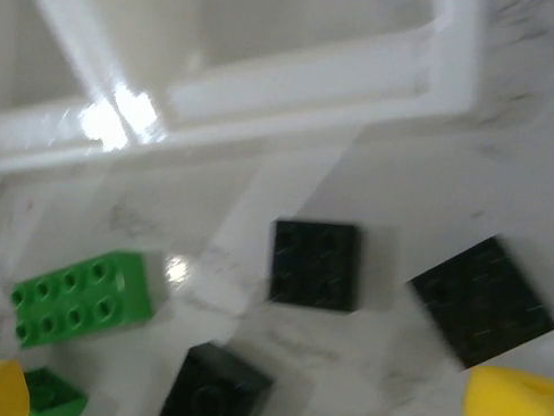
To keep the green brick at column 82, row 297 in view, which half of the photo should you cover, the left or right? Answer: right
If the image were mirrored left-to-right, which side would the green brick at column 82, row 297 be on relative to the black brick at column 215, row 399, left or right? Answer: right
